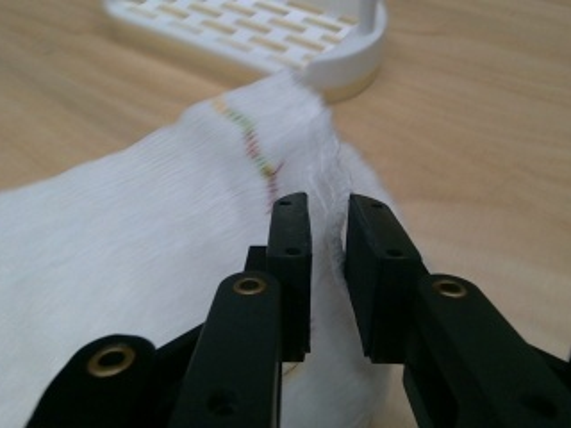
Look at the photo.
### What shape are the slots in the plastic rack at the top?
Small elongated rectangles

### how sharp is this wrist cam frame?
Somewhat soft and blurry

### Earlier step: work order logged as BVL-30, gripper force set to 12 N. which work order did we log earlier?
BVL-30

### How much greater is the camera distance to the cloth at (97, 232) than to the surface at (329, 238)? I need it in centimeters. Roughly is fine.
3 centimetres.

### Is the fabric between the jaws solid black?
No, the fabric is white with a line of colored stitching.

